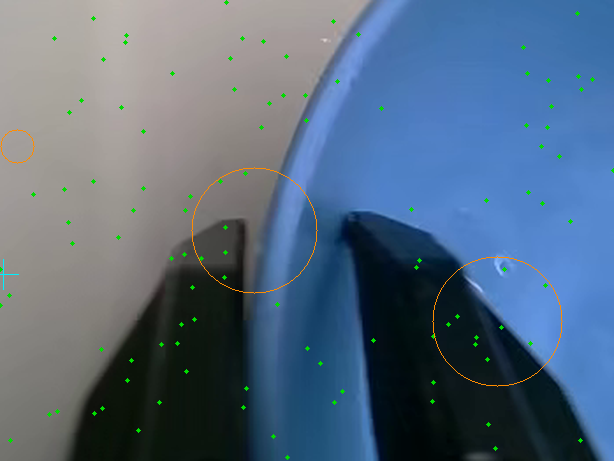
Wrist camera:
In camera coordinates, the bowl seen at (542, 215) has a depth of 11.9 centimetres.
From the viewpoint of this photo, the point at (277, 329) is 7.2 centimetres away.
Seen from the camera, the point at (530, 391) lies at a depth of 6.8 centimetres.
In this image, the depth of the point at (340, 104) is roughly 7.4 centimetres.
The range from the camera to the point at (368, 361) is 7.9 centimetres.
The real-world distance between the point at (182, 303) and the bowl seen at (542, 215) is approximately 7.3 centimetres.
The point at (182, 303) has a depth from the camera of 6.8 centimetres.
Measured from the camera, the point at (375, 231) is 8.2 centimetres away.
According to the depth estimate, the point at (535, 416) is 6.6 centimetres from the camera.
